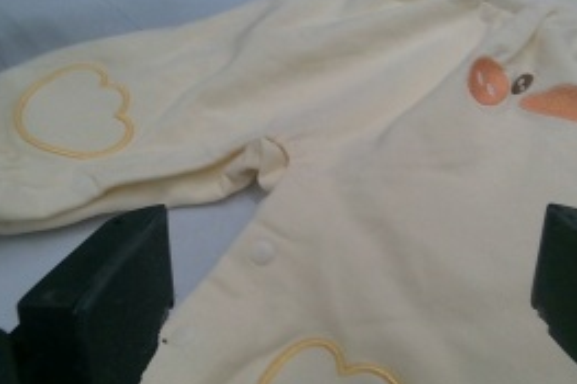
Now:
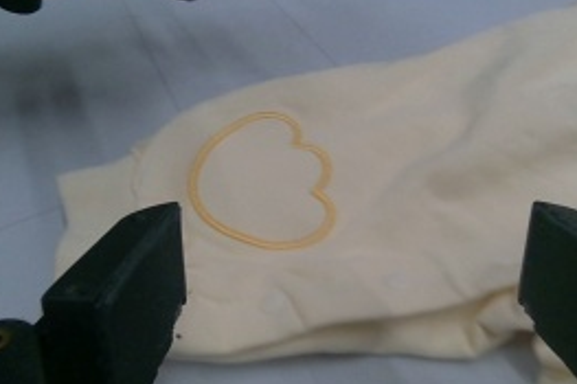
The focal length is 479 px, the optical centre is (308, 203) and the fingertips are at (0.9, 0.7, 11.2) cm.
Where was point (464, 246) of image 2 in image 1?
[222, 133]
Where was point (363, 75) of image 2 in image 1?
[158, 35]
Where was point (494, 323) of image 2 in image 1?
[232, 170]
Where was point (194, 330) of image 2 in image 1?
[16, 204]
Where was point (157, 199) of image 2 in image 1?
out of view
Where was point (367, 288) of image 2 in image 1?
[148, 164]
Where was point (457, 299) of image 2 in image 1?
[210, 161]
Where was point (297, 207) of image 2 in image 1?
[103, 127]
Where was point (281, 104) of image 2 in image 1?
[91, 58]
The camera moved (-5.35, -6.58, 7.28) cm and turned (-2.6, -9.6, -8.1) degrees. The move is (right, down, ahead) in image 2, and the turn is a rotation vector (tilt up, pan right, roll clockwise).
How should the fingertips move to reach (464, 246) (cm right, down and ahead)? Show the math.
In image 1: (222, 133)
Lens distortion: small
With the camera's turn undone = (222, 133) rotated by (2.6, 9.6, 8.1) degrees = (315, 106)
Shift in x = 315 - 464 = -149 px
Pixels from centre = 315 - 308 = 7 px
Depth = (focal length * move right - pixels from centre * move ahead) / shift = (479 * (-5.35) - 7 * 7.28) / (-149) = (-2562.65 - 50.96) / (-149) = -2613.61 / (-149) = 17.5 cm
Right of the camera = (x - centre x) * depth / focal length = (464 - 308) * 17.5 / 479 = 5.7 cm
Down from the camera = (y - centre y) * depth / focal length = (246 - 203) * 17.5 / 479 = 1.6 cm
From the fingertips = (right, down, depth) - fingertips = (5.7, 1.6, 17.5) - (0.9, 0.7, 11.2) = (4.8, 0.9, 6.3) cm
Between the fingers? no
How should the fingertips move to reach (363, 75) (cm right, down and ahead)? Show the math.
In image 1: (158, 35)
Lens distortion: small
With the camera's turn undone = (158, 35) rotated by (2.6, 9.6, 8.1) degrees = (266, 3)
Shift in x = 266 - 363 = -97 px
Pixels from centre = 266 - 308 = -42 px
Depth = (focal length * move right - pixels from centre * move ahead) / shift = (479 * (-5.35) - (-42) * 7.28) / (-97) = (-2562.65 - (-305.76)) / (-97) = -2256.89 / (-97) = 23.3 cm
Right of the camera = (x - centre x) * depth / focal length = (363 - 308) * 23.3 / 479 = 2.7 cm
Down from the camera = (y - centre y) * depth / focal length = (75 - 203) * 23.3 / 479 = -6.2 cm
From the fingertips = (right, down, depth) - fingertips = (2.7, -6.2, 23.3) - (0.9, 0.7, 11.2) = (1.8, -6.9, 12.1) cm
Between the fingers? no
